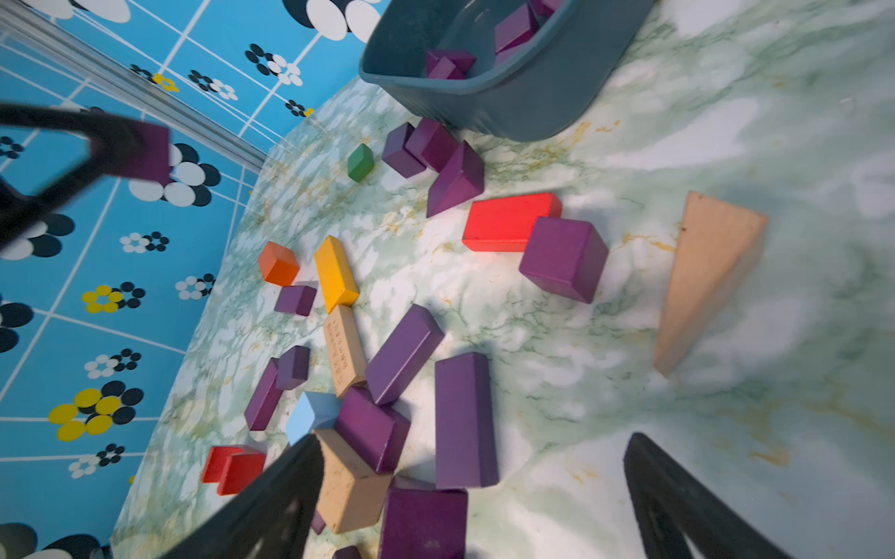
Query: Sorting items by how far they are from the camera, farthest first, does the long purple bar at pixel x=265, y=398 come after the purple brick at pixel x=415, y=338?
Result: No
Query: To separate the long purple bar at pixel x=265, y=398 from the purple brick at pixel x=415, y=338 by inserting the gripper between them, on which side of the purple brick at pixel x=415, y=338 does it enter in the image, left or right?
Result: Left
Query: Which side of the red block at pixel x=501, y=220, left or right in the camera view, faces away from the long purple bar at pixel x=265, y=398?
Result: Right
Query: If the screen darkens row by row starting at the top, which of the long purple bar at pixel x=265, y=398 or the purple cube at pixel x=567, y=251 goes dark first?
Result: The purple cube
Query: Would choosing the purple brick at pixel x=415, y=338 be an error if the request was for whichever of the purple brick at pixel x=415, y=338 and the purple cube at pixel x=567, y=251 is further right in the image?
Result: Yes
Query: With depth measured from the camera, does `depth(the purple cube at pixel x=567, y=251) < depth(the long purple bar at pixel x=265, y=398)` hold?
Result: Yes
